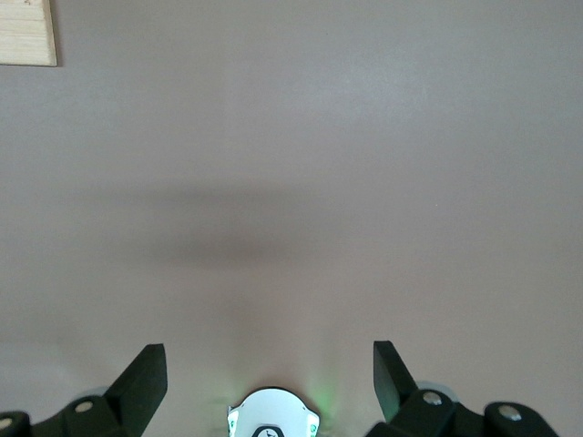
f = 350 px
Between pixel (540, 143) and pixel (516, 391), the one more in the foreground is pixel (540, 143).
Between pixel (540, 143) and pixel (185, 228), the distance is 62.4 cm.
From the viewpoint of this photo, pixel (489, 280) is 63.8 cm away.
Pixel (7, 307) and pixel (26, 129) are 36.1 cm apart.
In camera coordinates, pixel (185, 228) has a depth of 64.1 cm.
